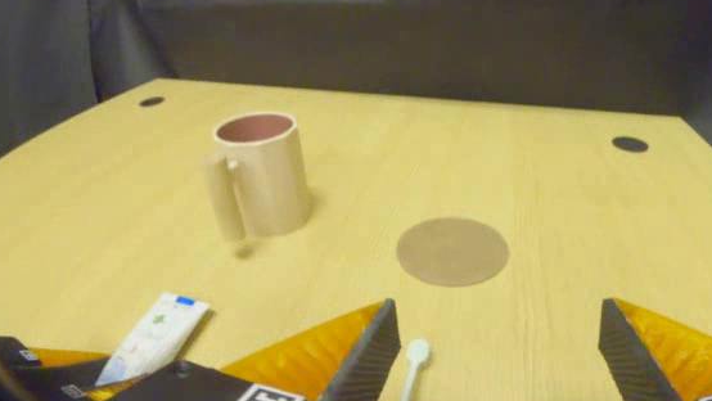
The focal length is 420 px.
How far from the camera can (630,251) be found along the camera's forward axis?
300 mm

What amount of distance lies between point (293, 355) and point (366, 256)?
235mm

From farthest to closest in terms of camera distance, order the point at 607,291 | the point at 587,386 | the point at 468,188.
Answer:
1. the point at 468,188
2. the point at 607,291
3. the point at 587,386

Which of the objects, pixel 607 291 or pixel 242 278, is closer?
pixel 607 291

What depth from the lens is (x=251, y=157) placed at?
13.32 inches

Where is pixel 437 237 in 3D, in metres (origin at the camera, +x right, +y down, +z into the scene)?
(0.072, 0.038, 0.369)

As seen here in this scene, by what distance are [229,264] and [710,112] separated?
0.73m

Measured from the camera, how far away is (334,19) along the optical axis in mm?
671

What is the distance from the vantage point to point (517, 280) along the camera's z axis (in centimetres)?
30.3

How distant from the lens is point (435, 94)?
2.263 ft

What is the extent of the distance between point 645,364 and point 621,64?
60.8 centimetres

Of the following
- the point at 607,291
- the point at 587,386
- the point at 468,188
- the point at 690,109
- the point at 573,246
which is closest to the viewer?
the point at 587,386

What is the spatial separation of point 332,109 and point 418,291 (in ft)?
1.48

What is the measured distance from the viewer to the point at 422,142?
1.786ft

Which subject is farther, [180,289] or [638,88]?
[638,88]

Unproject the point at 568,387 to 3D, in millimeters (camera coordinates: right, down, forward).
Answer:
(115, 140, 210)

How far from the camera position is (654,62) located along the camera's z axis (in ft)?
1.56

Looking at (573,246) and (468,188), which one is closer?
(573,246)

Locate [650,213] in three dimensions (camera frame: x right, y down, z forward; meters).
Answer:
(0.289, 0.028, 0.338)

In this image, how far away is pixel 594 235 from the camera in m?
0.33

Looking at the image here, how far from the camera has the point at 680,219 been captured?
1.044 feet

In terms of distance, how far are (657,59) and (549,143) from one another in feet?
0.82

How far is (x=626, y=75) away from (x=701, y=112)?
0.16 m
